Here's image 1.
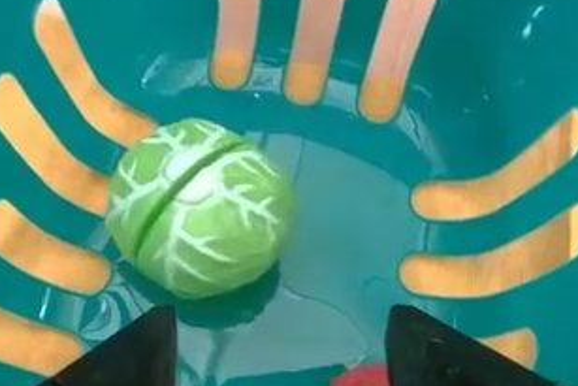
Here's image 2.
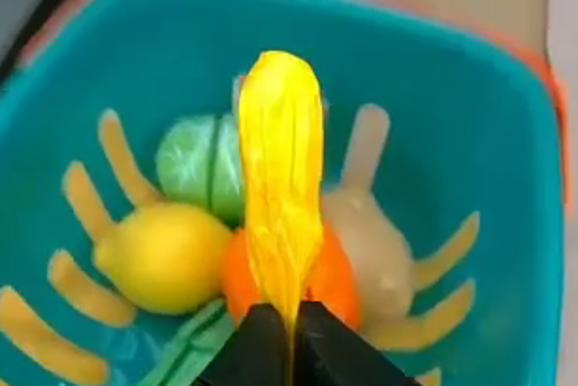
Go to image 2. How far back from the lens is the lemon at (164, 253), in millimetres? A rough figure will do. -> ~219 millimetres.
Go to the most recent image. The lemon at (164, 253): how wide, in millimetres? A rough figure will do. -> ~44 millimetres.
